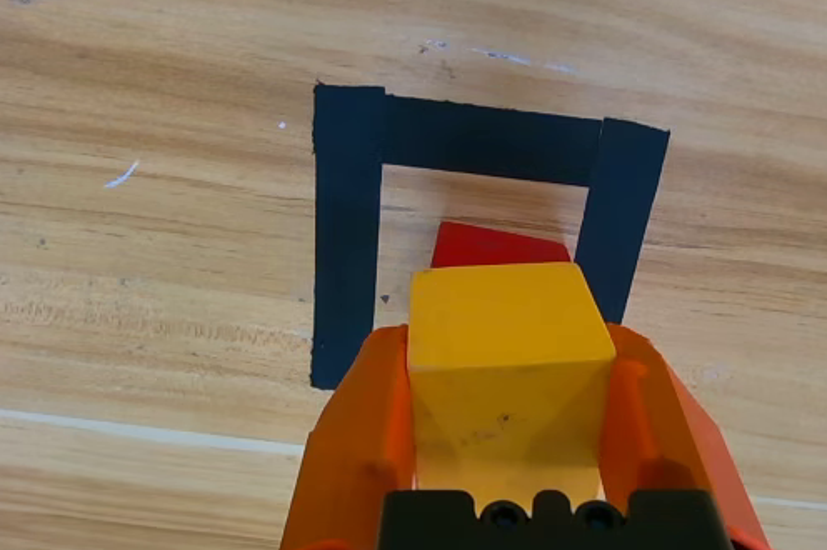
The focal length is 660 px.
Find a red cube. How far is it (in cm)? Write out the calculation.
Position in the image: (497, 245)
Opposite edges: (436, 245), (564, 245)
Apparent span = 564 - 436 = 128 px
Physical span: about 4.0 cm
Depth = focal length * physical span / apparent span = 660 * 4.0 / 128 = 20.6 cm
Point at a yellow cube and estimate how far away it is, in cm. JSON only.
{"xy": [497, 357], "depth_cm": 12.7}
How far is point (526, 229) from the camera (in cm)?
20.2
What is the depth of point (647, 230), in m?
0.201
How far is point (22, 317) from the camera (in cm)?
22.1
